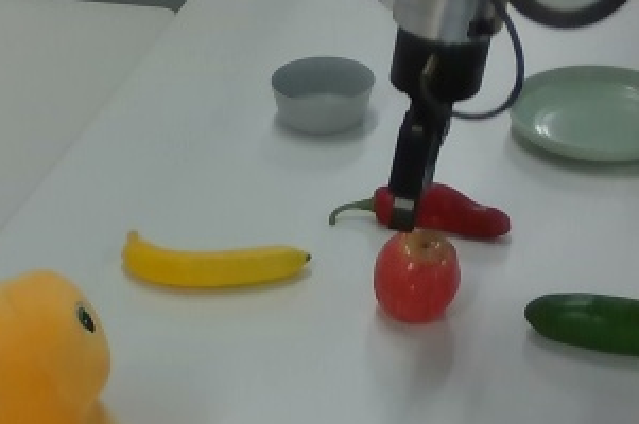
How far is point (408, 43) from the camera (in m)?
1.032
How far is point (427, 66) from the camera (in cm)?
102.9
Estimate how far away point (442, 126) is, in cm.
106.9
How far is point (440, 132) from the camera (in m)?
1.068
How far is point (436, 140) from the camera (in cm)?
106.8
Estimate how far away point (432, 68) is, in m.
1.028
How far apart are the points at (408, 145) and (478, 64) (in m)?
0.086
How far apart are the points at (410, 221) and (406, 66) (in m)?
0.132
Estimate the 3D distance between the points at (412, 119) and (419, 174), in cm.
4.8
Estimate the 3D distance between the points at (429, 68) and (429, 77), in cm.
0.7
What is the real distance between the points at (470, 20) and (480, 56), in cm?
4.5
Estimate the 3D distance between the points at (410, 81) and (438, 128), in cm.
5.1
